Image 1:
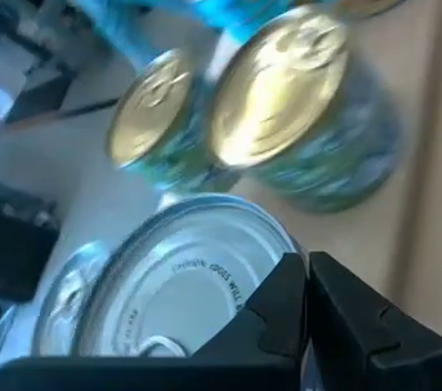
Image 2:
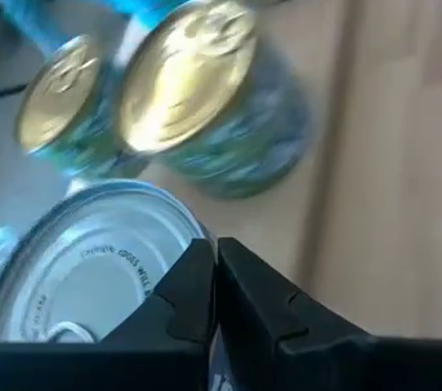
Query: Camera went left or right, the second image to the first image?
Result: Left.
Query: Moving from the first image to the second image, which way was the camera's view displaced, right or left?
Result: Right.
